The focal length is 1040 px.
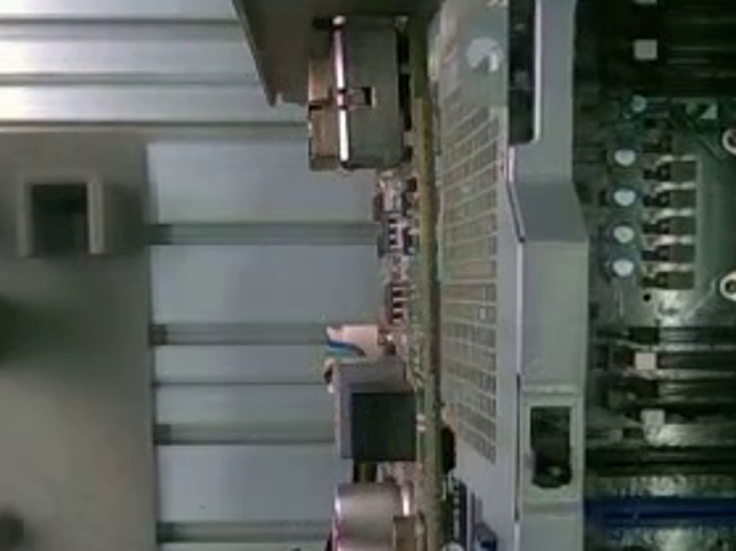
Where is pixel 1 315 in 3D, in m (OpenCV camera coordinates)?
(-0.143, 0.016, 0.398)

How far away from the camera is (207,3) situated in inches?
16.21

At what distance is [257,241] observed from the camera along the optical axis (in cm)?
41.3

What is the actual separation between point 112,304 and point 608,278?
192 millimetres

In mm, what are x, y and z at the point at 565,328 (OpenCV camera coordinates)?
(47, 13, 251)

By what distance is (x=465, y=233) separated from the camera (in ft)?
1.06

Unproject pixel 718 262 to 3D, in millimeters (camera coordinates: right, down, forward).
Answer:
(135, -4, 409)

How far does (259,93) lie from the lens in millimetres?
413

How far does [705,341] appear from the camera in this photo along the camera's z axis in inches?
16.03

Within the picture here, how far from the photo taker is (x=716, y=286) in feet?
1.34

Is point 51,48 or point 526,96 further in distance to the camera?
point 51,48

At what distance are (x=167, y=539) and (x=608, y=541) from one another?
0.17 meters

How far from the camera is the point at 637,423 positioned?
405 millimetres

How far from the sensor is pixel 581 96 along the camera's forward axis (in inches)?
15.94

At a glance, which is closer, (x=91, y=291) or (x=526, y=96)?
(x=526, y=96)

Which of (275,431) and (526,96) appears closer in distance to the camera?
(526,96)

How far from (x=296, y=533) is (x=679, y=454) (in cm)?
15.3

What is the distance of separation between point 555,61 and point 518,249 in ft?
0.17

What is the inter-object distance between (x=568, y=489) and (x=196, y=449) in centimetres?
19.8

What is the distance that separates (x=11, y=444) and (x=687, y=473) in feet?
0.87

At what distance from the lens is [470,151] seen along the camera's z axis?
31.4 cm
